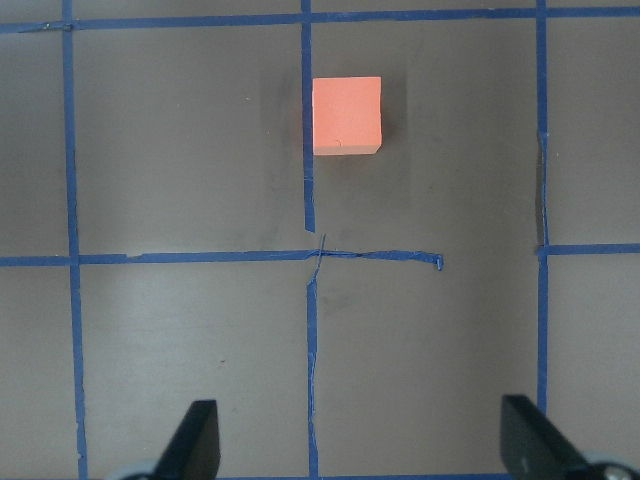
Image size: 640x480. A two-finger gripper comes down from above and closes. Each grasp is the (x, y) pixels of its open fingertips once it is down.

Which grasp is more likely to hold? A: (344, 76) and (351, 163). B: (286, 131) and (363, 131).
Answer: A

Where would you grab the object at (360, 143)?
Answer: [[302, 121], [387, 119]]

